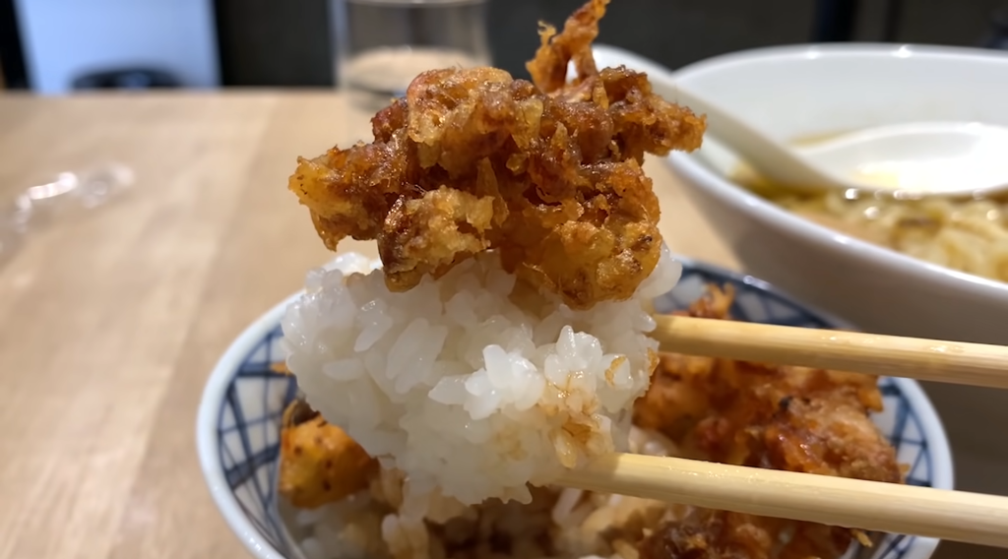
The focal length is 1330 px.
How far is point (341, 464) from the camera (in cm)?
20.7
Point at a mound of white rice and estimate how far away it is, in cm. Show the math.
Pixel: (470, 374)
Edge pixels: (288, 358), (645, 389)
Apparent span = √((645 - 288)² + (389 - 358)²) = 358 px
Real span ≈ 4.8 cm
Depth = focal length × real span / apparent span = 1330 × 4.8 / 358 = 17.8 cm
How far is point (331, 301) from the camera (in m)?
0.18
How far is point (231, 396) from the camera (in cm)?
21.1
